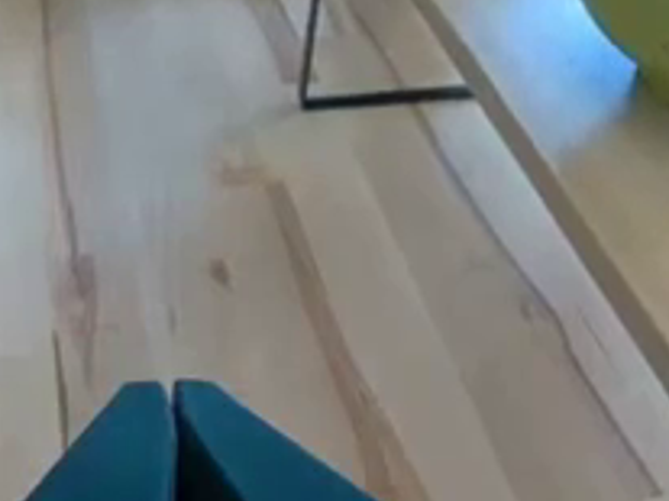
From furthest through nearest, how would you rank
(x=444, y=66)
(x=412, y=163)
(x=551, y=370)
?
1. (x=444, y=66)
2. (x=412, y=163)
3. (x=551, y=370)

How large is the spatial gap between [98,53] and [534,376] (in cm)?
34.4

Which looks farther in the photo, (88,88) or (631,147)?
(88,88)

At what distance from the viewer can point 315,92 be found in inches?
25.64

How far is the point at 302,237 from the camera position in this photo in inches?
21.47

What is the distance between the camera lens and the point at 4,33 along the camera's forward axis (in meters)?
0.672

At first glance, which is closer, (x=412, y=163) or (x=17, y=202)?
(x=17, y=202)

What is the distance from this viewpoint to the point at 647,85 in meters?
0.389

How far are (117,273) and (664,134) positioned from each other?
25.2cm

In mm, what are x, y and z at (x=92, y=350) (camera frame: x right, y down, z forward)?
(-110, 46, 467)

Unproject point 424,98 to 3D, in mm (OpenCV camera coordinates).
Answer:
(50, -91, 656)

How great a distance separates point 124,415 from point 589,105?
32.0cm

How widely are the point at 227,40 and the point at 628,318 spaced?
427 millimetres

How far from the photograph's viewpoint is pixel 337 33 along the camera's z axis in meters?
0.706

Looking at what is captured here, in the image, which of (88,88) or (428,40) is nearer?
(88,88)

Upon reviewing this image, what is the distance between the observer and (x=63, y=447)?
0.423 meters

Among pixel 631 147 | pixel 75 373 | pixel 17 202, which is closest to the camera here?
pixel 631 147

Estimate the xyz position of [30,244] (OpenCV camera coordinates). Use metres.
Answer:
(-0.153, -0.003, 0.516)

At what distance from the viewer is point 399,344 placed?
49.5cm

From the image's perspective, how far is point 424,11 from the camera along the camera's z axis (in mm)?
448

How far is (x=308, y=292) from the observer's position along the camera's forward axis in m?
0.514

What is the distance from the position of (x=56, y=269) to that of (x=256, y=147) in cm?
15.0

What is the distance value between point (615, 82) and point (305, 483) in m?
0.343
